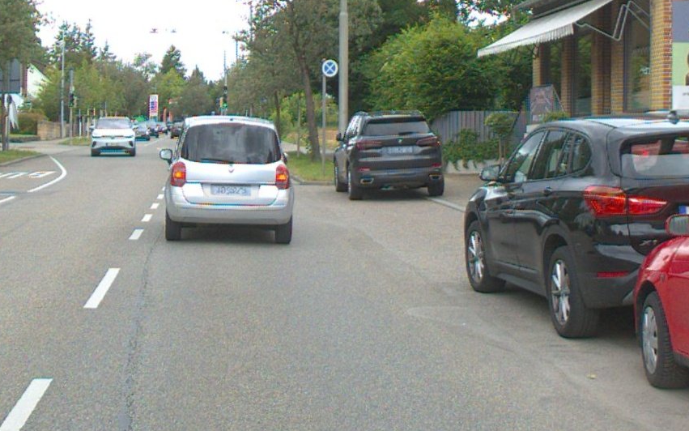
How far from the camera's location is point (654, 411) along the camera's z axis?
7382 mm

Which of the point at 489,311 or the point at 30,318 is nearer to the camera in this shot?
the point at 30,318

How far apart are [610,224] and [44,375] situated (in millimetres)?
4091

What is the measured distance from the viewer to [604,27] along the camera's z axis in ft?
99.6

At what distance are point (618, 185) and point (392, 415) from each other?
3222mm

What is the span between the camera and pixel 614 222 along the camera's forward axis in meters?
9.46

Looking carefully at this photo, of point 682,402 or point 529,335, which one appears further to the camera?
point 529,335

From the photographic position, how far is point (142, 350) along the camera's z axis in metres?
8.70

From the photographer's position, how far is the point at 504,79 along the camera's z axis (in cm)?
3944

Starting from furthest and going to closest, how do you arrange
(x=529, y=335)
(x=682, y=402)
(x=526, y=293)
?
(x=526, y=293), (x=529, y=335), (x=682, y=402)

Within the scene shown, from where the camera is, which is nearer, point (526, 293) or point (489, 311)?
point (489, 311)

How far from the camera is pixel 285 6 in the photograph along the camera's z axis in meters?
41.8

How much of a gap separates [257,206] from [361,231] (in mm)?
3109

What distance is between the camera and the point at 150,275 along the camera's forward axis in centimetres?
1295

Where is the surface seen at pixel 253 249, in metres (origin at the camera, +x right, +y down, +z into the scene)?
(-1.09, 0.39, 15.64)

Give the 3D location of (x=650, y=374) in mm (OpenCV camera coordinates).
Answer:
(1909, 943, 8425)

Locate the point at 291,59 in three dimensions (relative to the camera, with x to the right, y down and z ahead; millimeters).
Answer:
(-1941, -5436, 47565)

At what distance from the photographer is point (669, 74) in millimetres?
26211

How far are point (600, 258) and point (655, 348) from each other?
119cm

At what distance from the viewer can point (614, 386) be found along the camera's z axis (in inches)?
313

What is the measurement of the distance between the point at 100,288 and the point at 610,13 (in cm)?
2099

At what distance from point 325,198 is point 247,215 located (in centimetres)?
1128

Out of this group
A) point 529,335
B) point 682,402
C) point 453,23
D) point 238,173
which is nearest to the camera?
point 682,402
